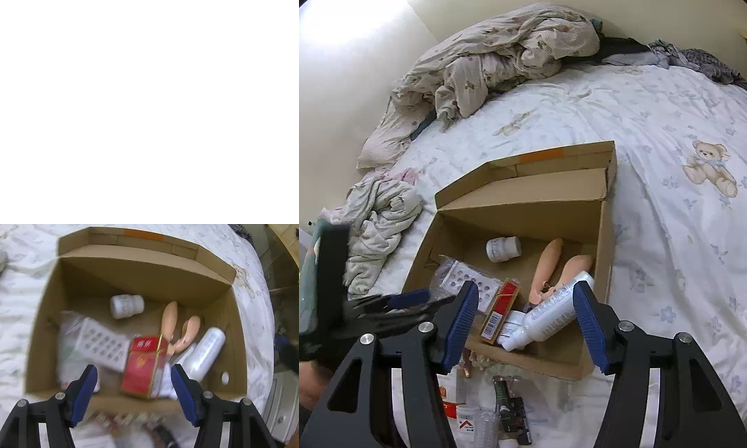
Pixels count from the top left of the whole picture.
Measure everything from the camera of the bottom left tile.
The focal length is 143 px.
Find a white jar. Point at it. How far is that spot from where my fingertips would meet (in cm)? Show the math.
Where the fingertips would meet: pixel (133, 366), depth ~ 13.1 cm
White jar: pixel (127, 306), depth ~ 22.5 cm
Forward = object depth - fingertip depth = 22.5 - 13.1 = 9.4 cm
Right of the fingertips ~ -1.1 cm
Down from the fingertips ~ -7.1 cm
Straight-line distance = sqrt(forward**2 + right**2 + down**2) = sqrt(9.4**2 + (-1.1)**2 + (-7.1)**2) = 11.8 cm
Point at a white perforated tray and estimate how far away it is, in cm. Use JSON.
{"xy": [102, 346], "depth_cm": 19.4}
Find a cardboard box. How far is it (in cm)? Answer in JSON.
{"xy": [235, 342], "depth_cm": 18.1}
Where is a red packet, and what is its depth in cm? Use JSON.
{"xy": [145, 368], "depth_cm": 18.6}
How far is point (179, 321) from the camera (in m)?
0.268
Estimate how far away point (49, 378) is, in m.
0.164
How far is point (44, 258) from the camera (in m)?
0.266
